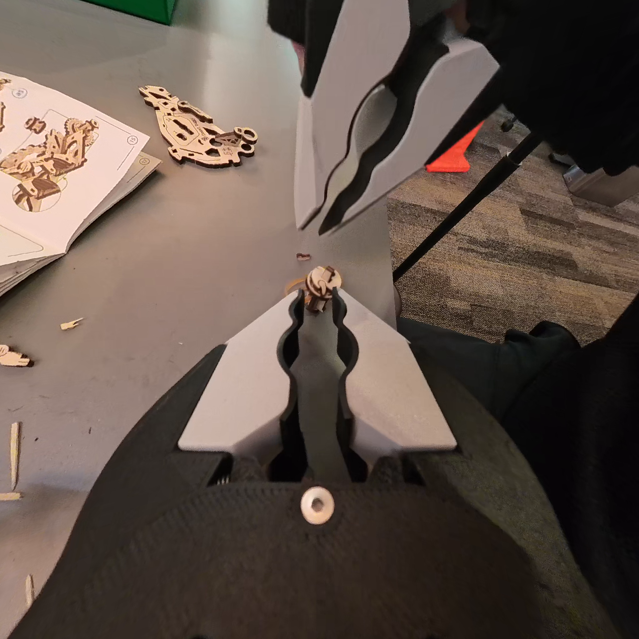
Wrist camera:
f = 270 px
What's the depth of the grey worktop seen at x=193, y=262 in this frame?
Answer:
approximately 17.2 cm
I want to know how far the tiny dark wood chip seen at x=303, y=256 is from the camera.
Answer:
approximately 19.4 cm
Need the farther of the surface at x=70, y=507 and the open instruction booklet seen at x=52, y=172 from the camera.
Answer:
the open instruction booklet seen at x=52, y=172
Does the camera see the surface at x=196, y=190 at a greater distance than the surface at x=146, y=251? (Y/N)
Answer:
Y
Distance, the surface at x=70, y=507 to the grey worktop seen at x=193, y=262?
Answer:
approximately 13.3 cm
